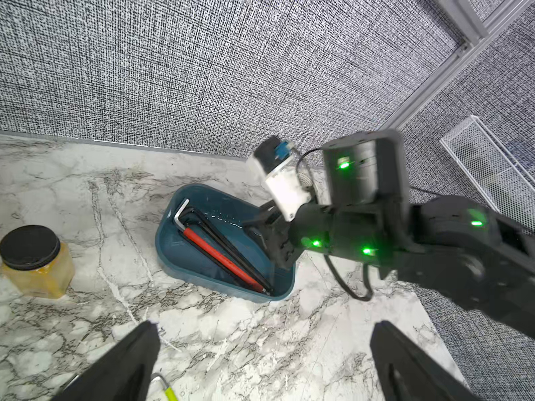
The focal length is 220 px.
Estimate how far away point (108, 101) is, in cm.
41.1
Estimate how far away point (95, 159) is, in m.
0.41
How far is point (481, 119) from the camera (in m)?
0.57
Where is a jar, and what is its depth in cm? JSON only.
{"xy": [36, 258], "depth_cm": 22.3}
